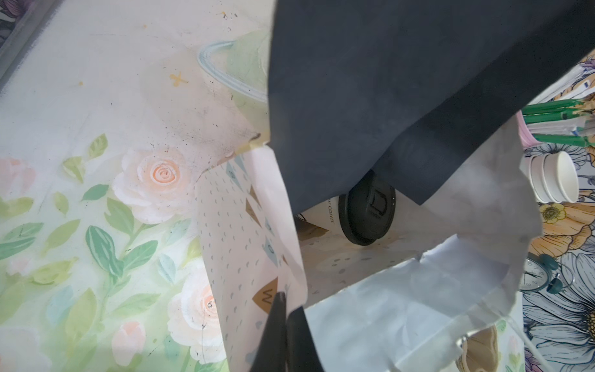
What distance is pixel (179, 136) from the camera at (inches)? The camera sees pixel (179, 136) at a depth of 11.6 in.
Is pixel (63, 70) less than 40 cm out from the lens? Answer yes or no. yes
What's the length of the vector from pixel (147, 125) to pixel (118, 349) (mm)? From pixel (147, 125) to pixel (118, 349) it is 252 mm.
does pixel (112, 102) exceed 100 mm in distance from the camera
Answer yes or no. yes
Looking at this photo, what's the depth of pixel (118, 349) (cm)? The estimated depth of pixel (118, 349) from the camera is 23.8 cm.
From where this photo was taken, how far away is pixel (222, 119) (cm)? The distance from the camera to pixel (222, 119) is 32.5 cm.
